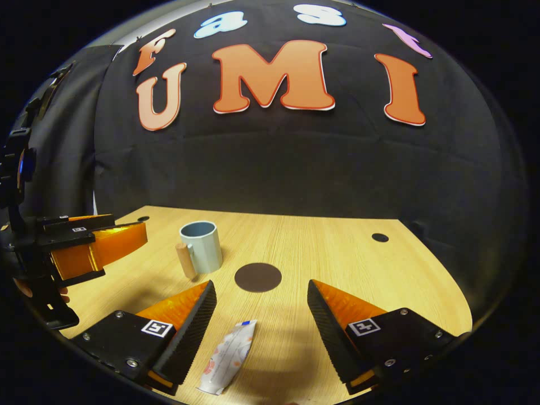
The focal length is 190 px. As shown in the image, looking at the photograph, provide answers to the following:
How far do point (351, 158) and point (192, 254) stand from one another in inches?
19.41

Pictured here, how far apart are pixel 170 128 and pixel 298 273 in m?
0.68

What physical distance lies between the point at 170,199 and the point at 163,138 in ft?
1.00

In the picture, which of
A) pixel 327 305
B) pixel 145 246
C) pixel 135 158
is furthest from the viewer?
pixel 135 158

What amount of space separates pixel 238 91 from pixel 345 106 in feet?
1.04

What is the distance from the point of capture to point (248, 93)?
44.7cm

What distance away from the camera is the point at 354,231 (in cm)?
46.4

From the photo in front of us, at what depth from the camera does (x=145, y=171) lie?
671 millimetres

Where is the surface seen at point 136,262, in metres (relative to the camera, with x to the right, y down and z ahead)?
(-0.317, 0.162, 0.323)

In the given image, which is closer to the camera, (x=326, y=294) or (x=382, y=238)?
(x=326, y=294)

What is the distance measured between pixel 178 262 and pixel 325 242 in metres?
0.35

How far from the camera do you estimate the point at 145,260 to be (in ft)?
1.10

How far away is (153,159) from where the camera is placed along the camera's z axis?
633mm

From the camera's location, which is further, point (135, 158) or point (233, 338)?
point (135, 158)

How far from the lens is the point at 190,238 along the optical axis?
284 mm

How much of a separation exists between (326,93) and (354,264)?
0.49 meters

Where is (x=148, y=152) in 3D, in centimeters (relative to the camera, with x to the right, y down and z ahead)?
(-51.5, -24.9, 62.2)

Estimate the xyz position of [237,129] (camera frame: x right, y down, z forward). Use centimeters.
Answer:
(-9.7, -25.9, 51.3)

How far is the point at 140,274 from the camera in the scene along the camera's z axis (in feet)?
0.94

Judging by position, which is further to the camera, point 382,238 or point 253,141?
point 253,141

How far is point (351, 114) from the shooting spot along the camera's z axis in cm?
41.6

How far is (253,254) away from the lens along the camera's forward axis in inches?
15.07

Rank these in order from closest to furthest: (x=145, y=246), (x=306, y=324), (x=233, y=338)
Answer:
(x=233, y=338), (x=306, y=324), (x=145, y=246)
